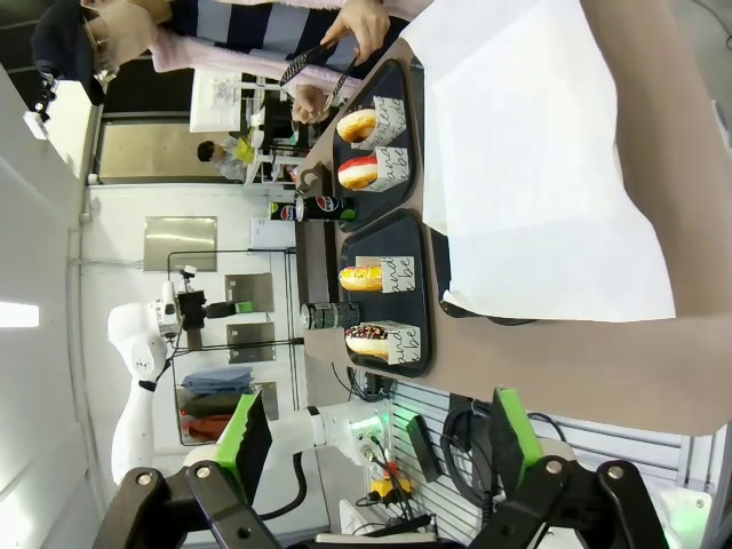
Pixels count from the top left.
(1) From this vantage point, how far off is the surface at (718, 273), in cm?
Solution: 22.3 cm
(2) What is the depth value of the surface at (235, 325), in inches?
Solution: 153.6 in
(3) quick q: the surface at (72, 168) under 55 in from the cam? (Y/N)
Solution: N
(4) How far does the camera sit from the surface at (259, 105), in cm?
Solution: 259.4 cm
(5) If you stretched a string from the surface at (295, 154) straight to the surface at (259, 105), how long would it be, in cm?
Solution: 54.0 cm
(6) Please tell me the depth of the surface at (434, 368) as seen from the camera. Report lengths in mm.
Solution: 591 mm
